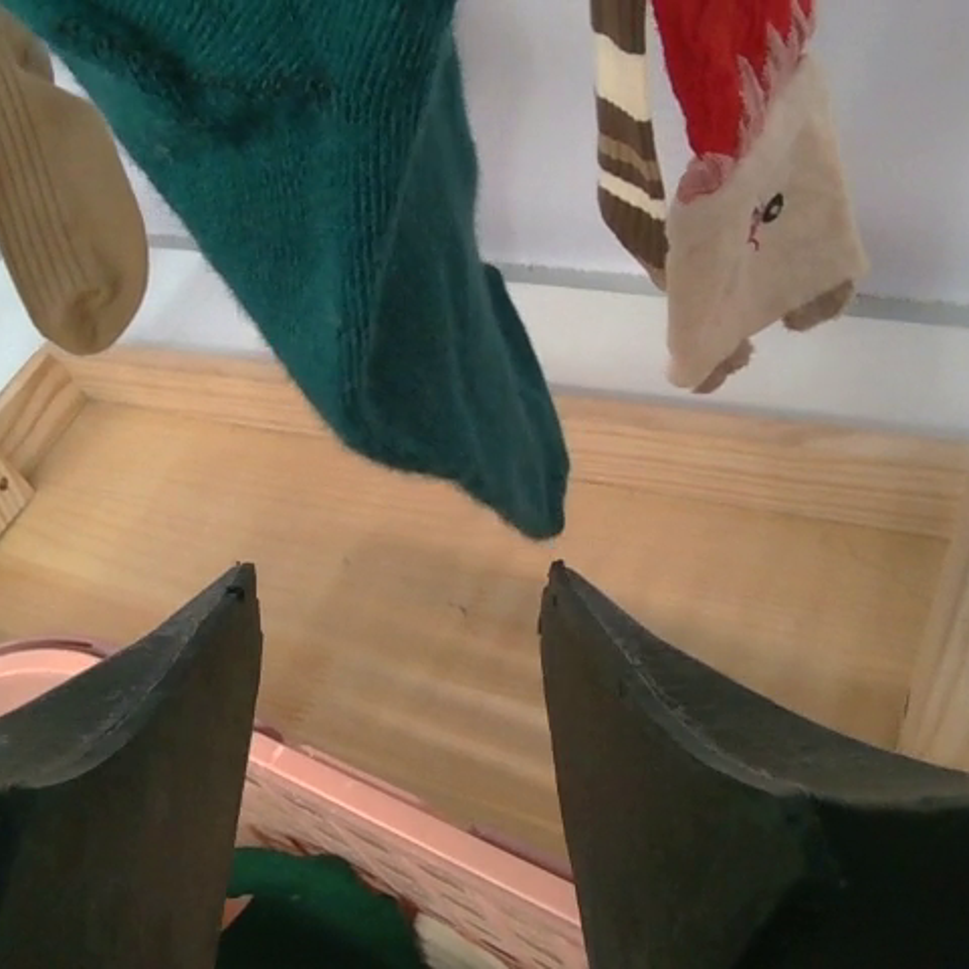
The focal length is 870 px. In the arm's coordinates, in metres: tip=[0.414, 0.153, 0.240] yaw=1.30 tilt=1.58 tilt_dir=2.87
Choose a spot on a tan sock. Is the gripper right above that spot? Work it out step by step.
Tan sock: at (37, 146)
Where the gripper would land: (595, 905)
Error right in the picture ~ -0.191 m
Error up in the picture ~ 0.301 m
Picture right, in the arm's axes = (cos(yaw), sin(yaw)) = (cos(1.30), sin(1.30)) = (0.267, 0.964)
Picture up, in the arm's axes = (-sin(yaw), cos(yaw)) = (-0.964, 0.267)
Move = error right * picture right + error up * picture up = -0.191 * (0.267, 0.964) + 0.301 * (-0.964, 0.267) = (-0.341, -0.104) m
Goal = tip + move = (0.414, 0.153) + (-0.341, -0.104) = (0.073, 0.049) m
Distance to move = sqrt((-0.341)**2 + (-0.104)**2) = 0.357 m
Lined up (within 0.02 m)? 0.357 >= 0.02, so no
